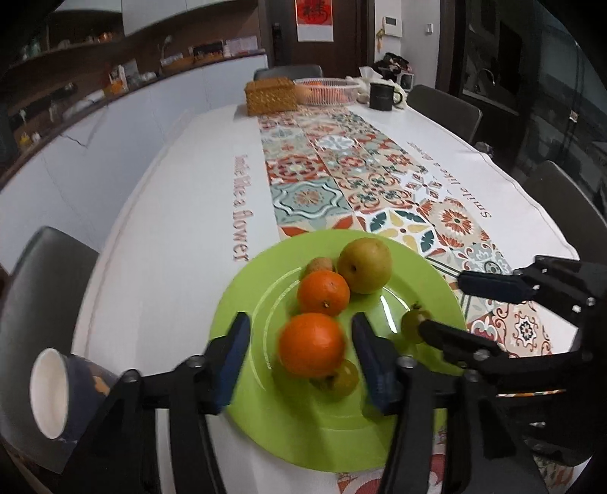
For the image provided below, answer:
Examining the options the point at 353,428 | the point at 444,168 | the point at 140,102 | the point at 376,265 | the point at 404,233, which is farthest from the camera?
the point at 140,102

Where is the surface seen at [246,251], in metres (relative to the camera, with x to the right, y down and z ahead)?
(-0.061, -0.008, 0.257)

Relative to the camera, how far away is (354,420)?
0.137 metres

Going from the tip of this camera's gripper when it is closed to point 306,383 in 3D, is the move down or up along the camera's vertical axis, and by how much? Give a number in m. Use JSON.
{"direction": "down", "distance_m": 0.060}

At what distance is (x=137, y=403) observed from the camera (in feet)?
0.172

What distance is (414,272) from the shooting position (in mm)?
206

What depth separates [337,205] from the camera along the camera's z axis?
0.987ft

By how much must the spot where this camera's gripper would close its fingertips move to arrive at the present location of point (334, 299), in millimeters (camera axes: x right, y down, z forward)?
(25, -4, 41)

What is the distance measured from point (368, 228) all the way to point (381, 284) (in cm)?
10.2

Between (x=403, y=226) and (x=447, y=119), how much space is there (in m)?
0.628

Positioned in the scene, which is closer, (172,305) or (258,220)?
(172,305)

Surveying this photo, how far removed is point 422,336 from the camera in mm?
121

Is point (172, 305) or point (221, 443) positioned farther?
point (172, 305)

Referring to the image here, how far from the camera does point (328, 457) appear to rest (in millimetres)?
112

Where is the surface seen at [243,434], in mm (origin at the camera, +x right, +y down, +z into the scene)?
(-44, 135, 139)

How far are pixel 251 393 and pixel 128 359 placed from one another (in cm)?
14.2

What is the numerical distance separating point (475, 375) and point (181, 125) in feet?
3.123

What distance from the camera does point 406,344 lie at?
173 mm

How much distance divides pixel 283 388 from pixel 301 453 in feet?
0.176

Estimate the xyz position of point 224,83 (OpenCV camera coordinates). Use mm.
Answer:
(-540, -1245, 1249)

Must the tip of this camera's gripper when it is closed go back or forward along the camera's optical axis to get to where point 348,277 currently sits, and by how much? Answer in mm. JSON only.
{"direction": "forward", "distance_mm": 57}

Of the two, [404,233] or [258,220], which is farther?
[258,220]

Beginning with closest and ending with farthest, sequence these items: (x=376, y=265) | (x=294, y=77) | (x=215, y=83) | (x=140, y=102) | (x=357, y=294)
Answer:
(x=376, y=265), (x=357, y=294), (x=294, y=77), (x=140, y=102), (x=215, y=83)

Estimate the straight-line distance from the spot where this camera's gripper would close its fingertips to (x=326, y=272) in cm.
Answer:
5.8

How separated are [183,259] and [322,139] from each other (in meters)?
0.374

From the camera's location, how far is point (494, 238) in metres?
0.253

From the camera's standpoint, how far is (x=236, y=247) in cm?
26.2
